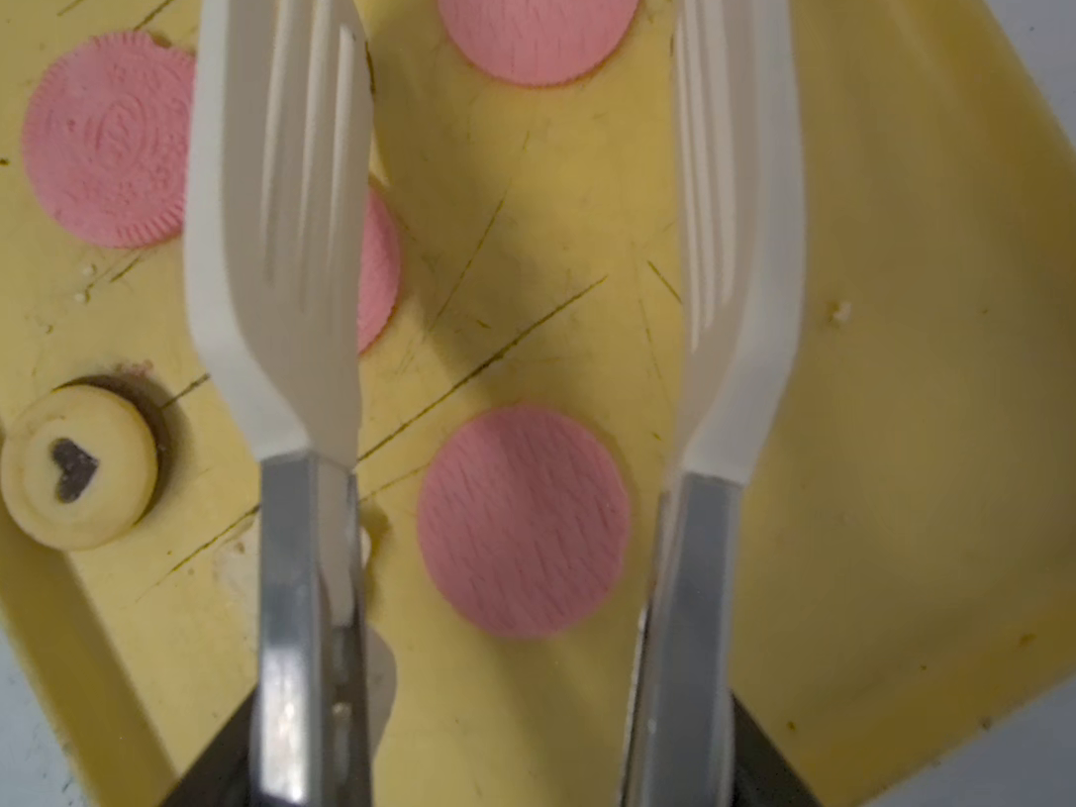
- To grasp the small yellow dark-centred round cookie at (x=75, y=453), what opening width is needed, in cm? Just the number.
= 3.1
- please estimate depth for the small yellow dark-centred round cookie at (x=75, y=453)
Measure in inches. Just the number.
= 5.2
